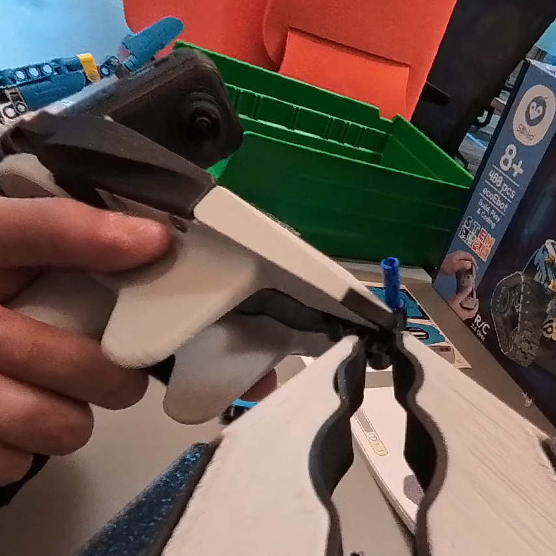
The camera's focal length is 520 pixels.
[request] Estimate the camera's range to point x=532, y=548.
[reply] 62 millimetres
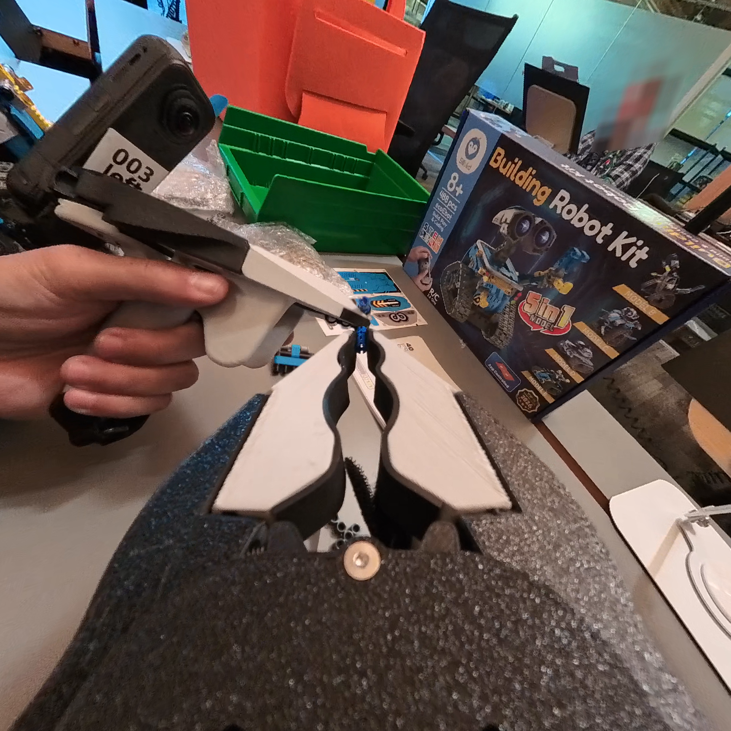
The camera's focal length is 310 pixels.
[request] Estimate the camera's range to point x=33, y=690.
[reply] 139 millimetres
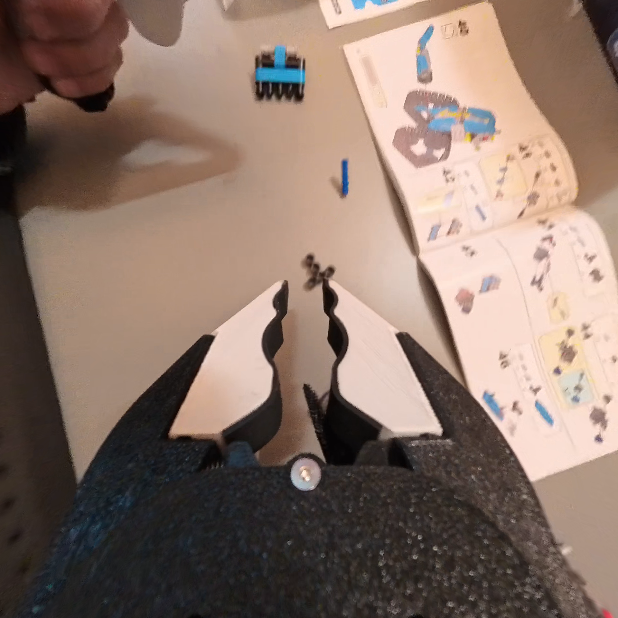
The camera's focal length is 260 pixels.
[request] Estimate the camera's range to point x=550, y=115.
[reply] 212 millimetres
